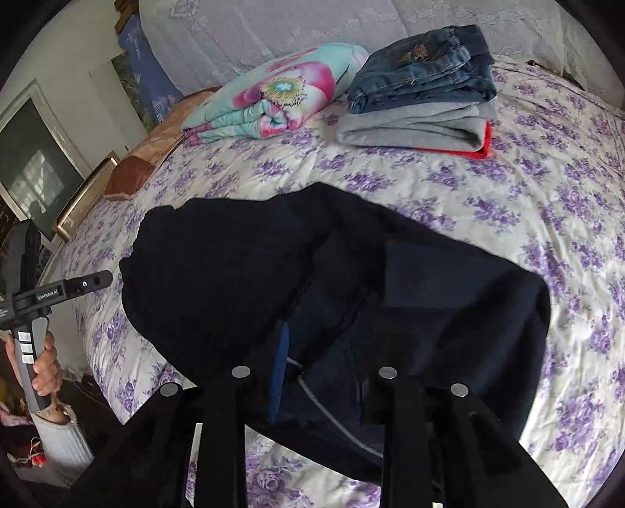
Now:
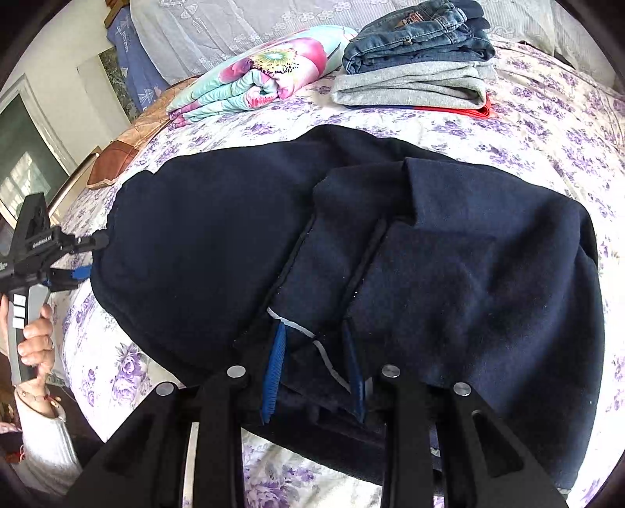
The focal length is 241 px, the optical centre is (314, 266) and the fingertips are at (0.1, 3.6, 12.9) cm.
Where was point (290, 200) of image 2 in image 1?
[292, 254]
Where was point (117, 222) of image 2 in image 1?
[143, 253]
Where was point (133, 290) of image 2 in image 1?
[163, 320]
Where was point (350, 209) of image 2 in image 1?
[342, 271]
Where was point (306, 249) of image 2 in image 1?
[304, 300]
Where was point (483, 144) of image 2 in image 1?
[471, 197]
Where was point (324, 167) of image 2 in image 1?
[323, 225]
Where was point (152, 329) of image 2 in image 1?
[185, 355]
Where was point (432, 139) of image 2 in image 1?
[424, 191]
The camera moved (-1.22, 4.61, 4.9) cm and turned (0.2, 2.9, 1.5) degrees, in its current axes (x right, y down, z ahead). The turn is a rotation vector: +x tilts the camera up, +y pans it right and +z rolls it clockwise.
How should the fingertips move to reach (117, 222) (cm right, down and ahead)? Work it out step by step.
Same point in image 1: (143, 253)
Lens distortion: too large to triangulate
Estimated depth ≈ 20.3 cm
Right of the camera ≈ -22.4 cm
Down from the camera ≈ -5.0 cm
From the fingertips = (right, down, depth) − fingertips = (-22.4, -5.0, 20.3) − (0.1, 3.6, 12.9) = (-22.5, -8.6, 7.4) cm
If I closed now, would that point be between the fingertips? no
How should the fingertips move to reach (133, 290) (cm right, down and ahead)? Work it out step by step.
Same point in image 1: (163, 320)
Lens distortion: too large to triangulate
Estimated depth ≈ 16.7 cm
Right of the camera ≈ -15.9 cm
Down from the camera ≈ 2.1 cm
From the fingertips = (right, down, depth) − fingertips = (-15.9, 2.1, 16.7) − (0.1, 3.6, 12.9) = (-16.0, -1.5, 3.8) cm
If I closed now, would that point be between the fingertips? no
